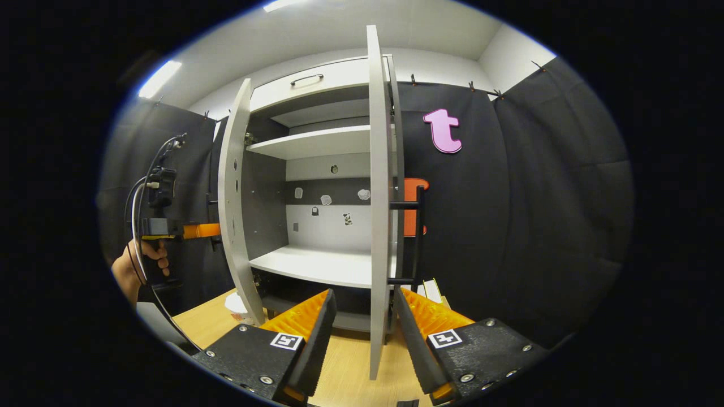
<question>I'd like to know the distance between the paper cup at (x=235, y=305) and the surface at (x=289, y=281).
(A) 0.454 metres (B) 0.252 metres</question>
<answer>(B) 0.252 metres</answer>
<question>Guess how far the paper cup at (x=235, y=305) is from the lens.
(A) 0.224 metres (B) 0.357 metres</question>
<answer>(B) 0.357 metres</answer>
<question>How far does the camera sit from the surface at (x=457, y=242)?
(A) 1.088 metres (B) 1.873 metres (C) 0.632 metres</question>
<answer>(C) 0.632 metres</answer>
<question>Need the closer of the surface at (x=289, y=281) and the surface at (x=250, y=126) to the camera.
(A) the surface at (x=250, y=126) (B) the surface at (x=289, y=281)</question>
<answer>(A) the surface at (x=250, y=126)</answer>
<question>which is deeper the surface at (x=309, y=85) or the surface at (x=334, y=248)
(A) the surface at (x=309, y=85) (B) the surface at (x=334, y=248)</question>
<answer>(B) the surface at (x=334, y=248)</answer>
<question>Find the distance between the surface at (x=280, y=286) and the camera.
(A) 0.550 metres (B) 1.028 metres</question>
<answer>(A) 0.550 metres</answer>
